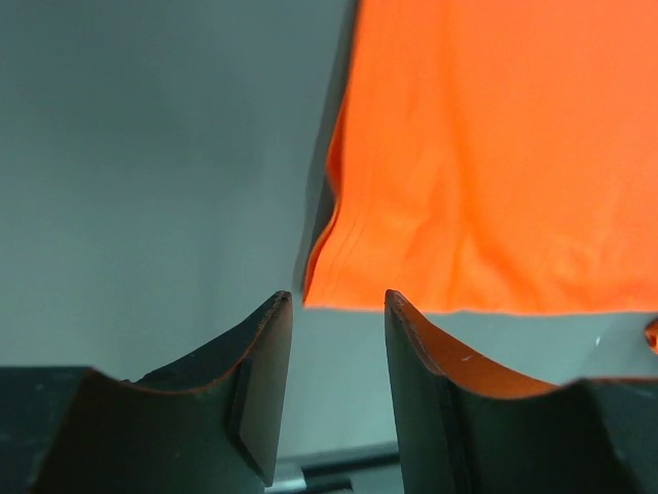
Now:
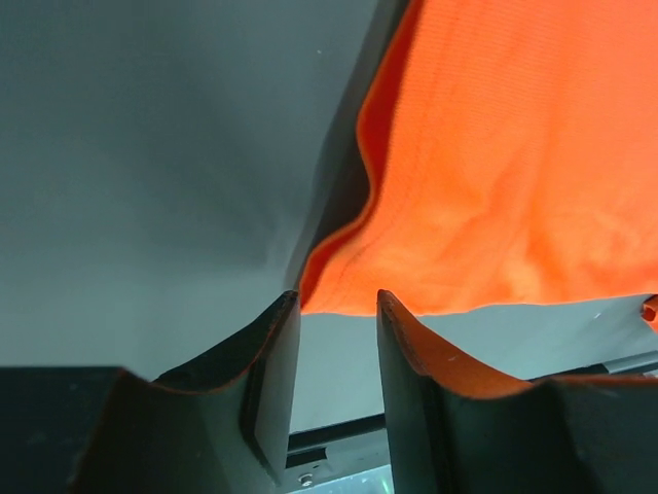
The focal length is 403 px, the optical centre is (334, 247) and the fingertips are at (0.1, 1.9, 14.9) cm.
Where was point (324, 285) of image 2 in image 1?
[319, 280]
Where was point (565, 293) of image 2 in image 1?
[541, 305]
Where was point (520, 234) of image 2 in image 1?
[465, 238]
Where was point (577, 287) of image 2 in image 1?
[551, 300]
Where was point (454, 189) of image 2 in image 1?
[399, 198]
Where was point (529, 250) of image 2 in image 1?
[483, 257]
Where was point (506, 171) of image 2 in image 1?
[435, 186]
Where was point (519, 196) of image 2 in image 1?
[451, 205]
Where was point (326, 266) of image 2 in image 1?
[318, 262]
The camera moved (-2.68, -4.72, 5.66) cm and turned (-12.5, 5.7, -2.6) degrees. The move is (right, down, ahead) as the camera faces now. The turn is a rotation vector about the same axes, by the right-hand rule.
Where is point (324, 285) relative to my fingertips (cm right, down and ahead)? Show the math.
Same point in image 1: (319, 280)
Lens distortion: small
With the camera's turn undone = (319, 280) rotated by (12.5, -5.7, 2.6) degrees = (279, 190)
Disparity in y = 190 − 285 = -95 px
Pixels from centre = 190 − 247 = -57 px
Depth = (focal length × move down − pixels from centre × move ahead) / disparity = (403 × (-4.72) − (-57) × 5.66) / (-95) = (-1902.16 − (-322.62)) / (-95) = -1579.54 / (-95) = 16.6 cm
Right of the camera = (x − centre x) × depth / focal length = (324 − 334) × 16.6 / 403 = -0.4 cm
Down from the camera = (y − centre y) × depth / focal length = (285 − 247) × 16.6 / 403 = 1.6 cm
From the fingertips = (right, down, depth) − fingertips = (-0.4, 1.6, 16.6) − (0.1, 1.9, 14.9) = (-0.5, -0.3, 1.7) cm
Would the fingertips close on that exact spot? maybe
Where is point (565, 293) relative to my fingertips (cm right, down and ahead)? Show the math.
Same point in image 1: (541, 305)
Lens distortion: small
With the camera's turn undone = (541, 305) rotated by (12.5, -5.7, 2.6) degrees = (490, 224)
Disparity in x = 490 − 565 = -75 px
Pixels from centre = 490 − 334 = 156 px
Depth = (focal length × move right − pixels from centre × move ahead) / disparity = (403 × (-2.68) − 156 × 5.66) / (-75) = (-1080.04 − 882.96) / (-75) = -1963 / (-75) = 26.2 cm
Right of the camera ≈ 15.3 cm
Down from the camera ≈ 3.0 cm
From the fingertips = (right, down, depth) − fingertips = (15.3, 3.0, 26.2) − (0.1, 1.9, 14.9) = (15.2, 1.1, 11.3) cm
Would the fingertips close on that exact spot? no
